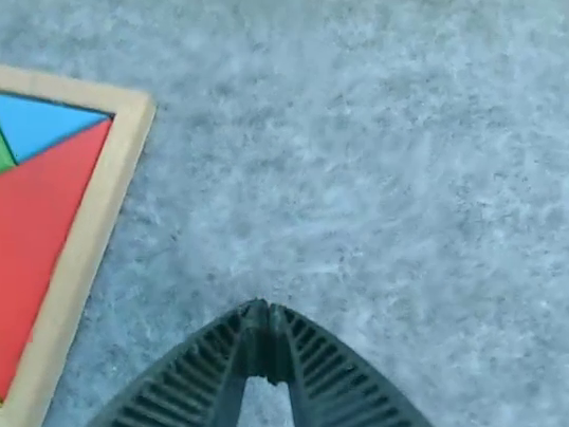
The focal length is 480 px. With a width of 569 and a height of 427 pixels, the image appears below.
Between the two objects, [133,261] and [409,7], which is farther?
[409,7]

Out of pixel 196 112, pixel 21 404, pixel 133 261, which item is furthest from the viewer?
pixel 196 112

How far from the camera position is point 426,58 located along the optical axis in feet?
0.613

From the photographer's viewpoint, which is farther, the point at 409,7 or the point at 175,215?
the point at 409,7

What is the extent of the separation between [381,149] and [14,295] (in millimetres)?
130

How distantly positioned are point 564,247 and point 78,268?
0.158 meters

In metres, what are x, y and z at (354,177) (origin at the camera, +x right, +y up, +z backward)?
(0.025, 0.013, -0.169)

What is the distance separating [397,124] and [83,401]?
14.0 cm

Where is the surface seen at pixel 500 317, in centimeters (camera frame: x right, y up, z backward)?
(6.9, -3.3, -14.9)

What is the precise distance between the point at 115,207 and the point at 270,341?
81 mm

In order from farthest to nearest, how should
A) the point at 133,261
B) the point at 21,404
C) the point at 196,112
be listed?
the point at 196,112 > the point at 133,261 > the point at 21,404

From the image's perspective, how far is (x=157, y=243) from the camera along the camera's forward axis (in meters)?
0.164

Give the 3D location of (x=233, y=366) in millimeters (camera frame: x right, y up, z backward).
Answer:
(-11, -33, -101)

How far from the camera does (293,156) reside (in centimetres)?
17.4

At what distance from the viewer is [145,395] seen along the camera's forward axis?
0.289 feet

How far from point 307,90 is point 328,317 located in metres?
0.087

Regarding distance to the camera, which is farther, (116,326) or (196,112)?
(196,112)

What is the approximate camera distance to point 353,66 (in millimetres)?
187

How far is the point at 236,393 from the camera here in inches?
4.05

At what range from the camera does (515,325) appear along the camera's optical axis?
0.148m

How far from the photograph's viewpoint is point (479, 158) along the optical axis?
0.558 ft

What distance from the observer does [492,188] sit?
0.165m

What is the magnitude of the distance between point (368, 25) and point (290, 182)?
2.98 inches
